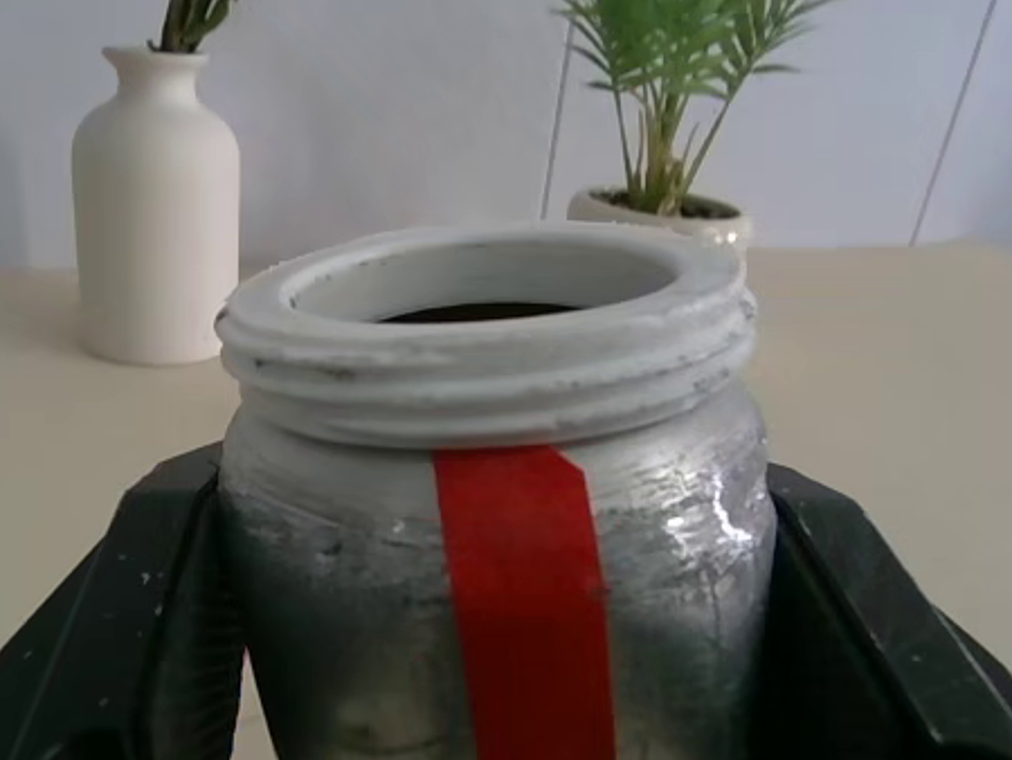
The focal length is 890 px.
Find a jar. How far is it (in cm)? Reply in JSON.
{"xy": [495, 547], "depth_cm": 6.1}
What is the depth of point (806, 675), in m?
0.067
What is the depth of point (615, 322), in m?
0.062
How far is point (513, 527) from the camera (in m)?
0.061
